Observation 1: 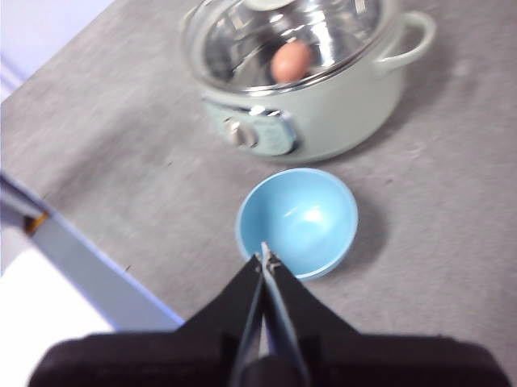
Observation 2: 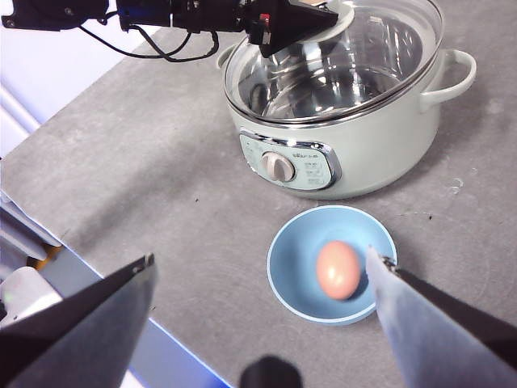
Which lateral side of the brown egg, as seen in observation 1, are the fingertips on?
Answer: left
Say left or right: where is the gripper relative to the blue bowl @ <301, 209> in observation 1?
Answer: left
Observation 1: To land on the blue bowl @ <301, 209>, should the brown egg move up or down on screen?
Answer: down
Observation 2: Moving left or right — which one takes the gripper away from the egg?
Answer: left
